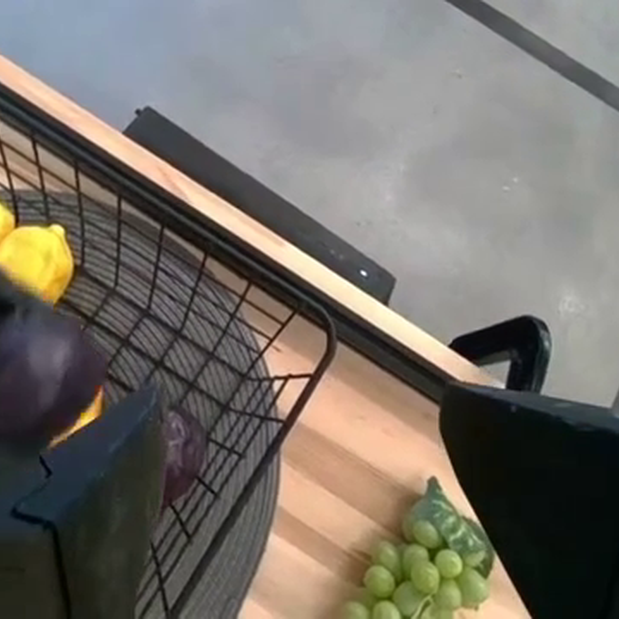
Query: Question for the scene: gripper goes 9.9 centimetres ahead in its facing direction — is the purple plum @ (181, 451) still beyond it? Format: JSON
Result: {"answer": true}
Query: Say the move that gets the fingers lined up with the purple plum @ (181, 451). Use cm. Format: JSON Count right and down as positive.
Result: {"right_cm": -5.7, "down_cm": 14.2}
